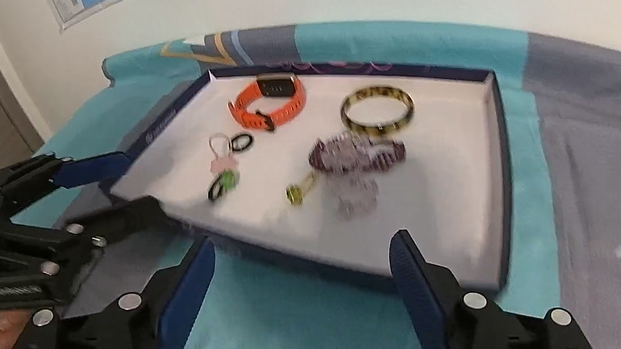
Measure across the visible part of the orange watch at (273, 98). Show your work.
True size: about 6.8 cm
Edge pixels: (241, 126), (298, 78)
Apparent size = sqrt((298 - 241)^2 + (126 - 78)^2) = 75 px
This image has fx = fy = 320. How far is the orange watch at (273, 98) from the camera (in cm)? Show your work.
Depth = focal length * true size / apparent size = 320 * 6.8 / 75 = 29.0 cm
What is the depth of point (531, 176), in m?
0.18
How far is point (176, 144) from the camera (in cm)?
29.8
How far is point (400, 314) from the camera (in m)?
0.14
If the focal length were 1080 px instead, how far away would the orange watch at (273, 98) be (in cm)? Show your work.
Depth = focal length * true size / apparent size = 1080 * 6.8 / 75 = 97.9 cm
